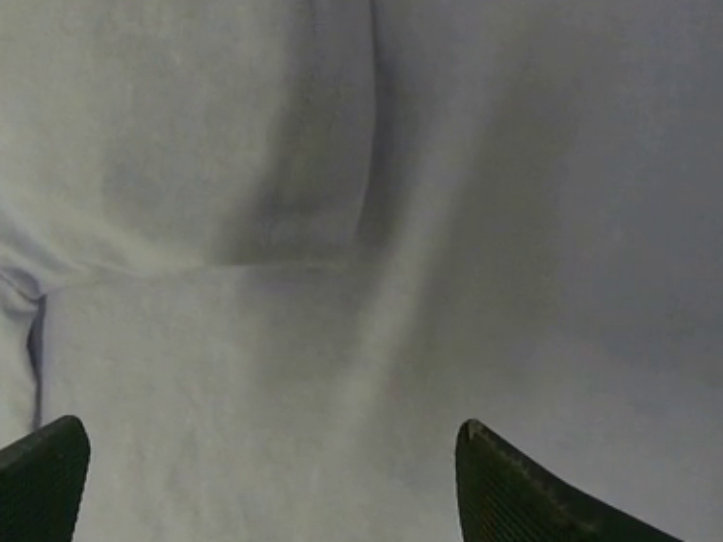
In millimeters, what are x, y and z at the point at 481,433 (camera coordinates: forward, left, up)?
(136, -22, -29)

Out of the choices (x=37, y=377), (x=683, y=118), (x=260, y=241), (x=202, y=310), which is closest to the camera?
(x=683, y=118)

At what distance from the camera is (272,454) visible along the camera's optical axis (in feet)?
0.679

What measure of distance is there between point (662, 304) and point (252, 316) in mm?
99

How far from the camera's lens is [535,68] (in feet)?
0.548

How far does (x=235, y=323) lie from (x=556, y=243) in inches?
3.33

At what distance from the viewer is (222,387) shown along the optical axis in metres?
0.207

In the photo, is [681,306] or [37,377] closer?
[681,306]

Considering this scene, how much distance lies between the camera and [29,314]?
0.217 meters

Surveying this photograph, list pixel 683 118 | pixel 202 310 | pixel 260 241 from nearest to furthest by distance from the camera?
pixel 683 118 < pixel 260 241 < pixel 202 310

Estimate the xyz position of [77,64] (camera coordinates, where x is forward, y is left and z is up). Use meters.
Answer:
(0.184, 0.069, 0.050)

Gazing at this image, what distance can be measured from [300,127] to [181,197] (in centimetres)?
3.2

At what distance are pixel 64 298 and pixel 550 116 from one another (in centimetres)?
14.3

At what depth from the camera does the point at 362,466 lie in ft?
0.653

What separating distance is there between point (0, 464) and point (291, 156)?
99 millimetres

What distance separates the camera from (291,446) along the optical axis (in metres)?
0.205

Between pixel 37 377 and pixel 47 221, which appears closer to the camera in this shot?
pixel 47 221

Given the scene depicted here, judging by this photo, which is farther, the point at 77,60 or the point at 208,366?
the point at 208,366

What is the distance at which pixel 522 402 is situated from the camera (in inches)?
7.18

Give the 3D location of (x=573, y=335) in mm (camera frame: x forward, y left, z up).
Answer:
(176, -48, -15)

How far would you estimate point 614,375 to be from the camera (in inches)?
6.87

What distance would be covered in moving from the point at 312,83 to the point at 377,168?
2.4 centimetres

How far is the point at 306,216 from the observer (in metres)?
0.186
